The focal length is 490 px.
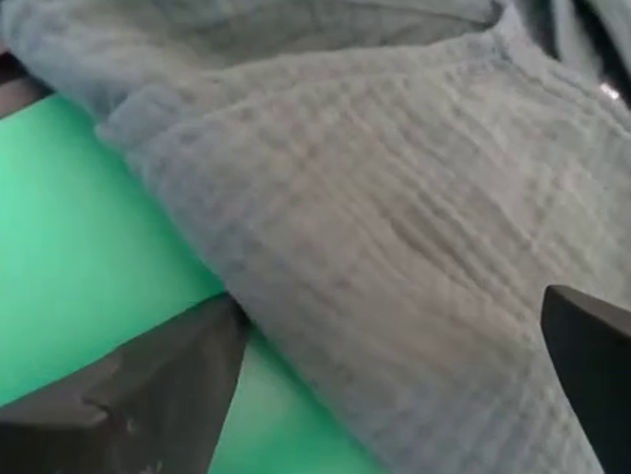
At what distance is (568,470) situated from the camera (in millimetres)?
110

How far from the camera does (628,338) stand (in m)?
0.075

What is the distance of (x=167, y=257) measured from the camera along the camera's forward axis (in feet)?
0.358

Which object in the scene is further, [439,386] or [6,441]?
[439,386]

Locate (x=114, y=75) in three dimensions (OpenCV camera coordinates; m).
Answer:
(-0.040, -0.032, 0.098)

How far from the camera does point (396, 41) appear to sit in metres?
0.130

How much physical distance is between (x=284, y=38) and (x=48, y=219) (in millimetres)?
67

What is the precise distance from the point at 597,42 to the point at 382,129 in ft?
0.311

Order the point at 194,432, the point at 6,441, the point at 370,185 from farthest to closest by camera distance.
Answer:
the point at 370,185 → the point at 194,432 → the point at 6,441

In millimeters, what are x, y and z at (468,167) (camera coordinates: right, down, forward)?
(40, -18, 125)

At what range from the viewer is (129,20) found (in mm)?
104

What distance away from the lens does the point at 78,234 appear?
0.342ft

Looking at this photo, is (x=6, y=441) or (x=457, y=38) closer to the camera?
(x=6, y=441)

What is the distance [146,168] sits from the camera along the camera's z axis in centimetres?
9.8

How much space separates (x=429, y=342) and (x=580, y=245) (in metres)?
0.061

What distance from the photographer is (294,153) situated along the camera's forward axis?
0.105 m

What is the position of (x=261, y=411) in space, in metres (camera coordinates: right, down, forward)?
(-0.012, 0.039, 0.108)

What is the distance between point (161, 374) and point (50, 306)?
0.139 feet

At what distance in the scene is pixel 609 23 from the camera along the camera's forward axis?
0.152 meters

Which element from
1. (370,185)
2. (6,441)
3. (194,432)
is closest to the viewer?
(6,441)

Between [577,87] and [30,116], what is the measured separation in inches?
5.86

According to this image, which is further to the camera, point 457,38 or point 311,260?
point 457,38

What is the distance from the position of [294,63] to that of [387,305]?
5.8 centimetres
